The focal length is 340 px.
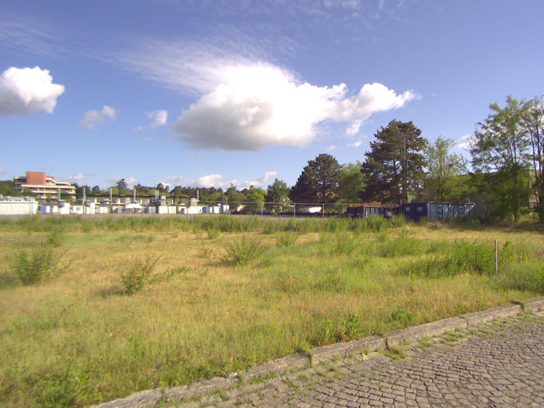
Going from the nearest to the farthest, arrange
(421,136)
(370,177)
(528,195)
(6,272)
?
(6,272) < (528,195) < (370,177) < (421,136)

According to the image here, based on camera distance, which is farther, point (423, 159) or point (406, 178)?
point (406, 178)

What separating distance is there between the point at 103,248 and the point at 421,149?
60265 millimetres

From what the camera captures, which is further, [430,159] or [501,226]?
[430,159]

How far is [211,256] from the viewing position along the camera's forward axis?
10.1m

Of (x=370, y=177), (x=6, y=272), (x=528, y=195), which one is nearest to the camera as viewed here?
(x=6, y=272)

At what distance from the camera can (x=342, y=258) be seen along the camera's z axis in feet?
27.7

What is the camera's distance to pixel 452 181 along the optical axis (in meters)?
56.9

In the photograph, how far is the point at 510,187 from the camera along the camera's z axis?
25028 mm

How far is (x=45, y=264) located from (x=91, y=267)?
114cm

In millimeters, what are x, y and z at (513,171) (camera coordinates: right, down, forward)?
(20194, -2648, 27253)

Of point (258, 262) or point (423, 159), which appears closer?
point (258, 262)

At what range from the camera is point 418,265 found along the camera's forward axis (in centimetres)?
692

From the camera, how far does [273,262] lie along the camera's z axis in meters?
8.99

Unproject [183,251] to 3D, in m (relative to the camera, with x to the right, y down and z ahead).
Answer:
(-2.83, 1.47, 11.20)

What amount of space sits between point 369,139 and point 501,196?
42.5m

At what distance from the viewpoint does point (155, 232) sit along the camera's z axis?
1823 centimetres

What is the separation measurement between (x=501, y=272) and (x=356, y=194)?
6079 centimetres

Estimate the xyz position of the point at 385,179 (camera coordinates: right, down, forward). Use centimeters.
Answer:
(2038, -415, 5980)

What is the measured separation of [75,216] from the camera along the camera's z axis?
87.3 feet

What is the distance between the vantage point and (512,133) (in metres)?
28.1

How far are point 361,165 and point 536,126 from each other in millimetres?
42300

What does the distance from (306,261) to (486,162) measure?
24.5 meters
